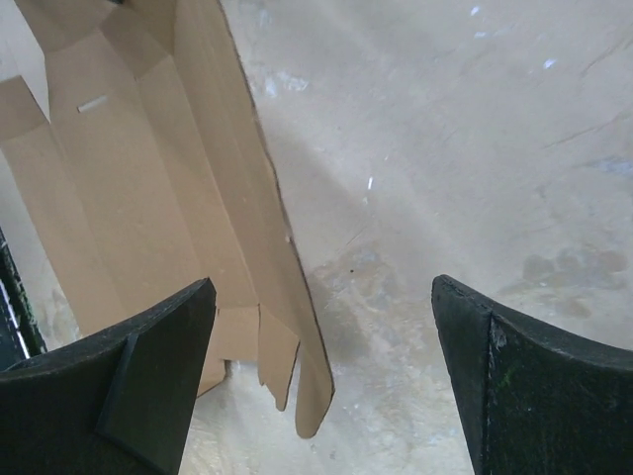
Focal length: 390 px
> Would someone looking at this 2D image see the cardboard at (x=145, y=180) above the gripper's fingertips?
yes
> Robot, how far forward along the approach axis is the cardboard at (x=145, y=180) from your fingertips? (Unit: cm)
14.3
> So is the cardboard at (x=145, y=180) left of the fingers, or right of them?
left
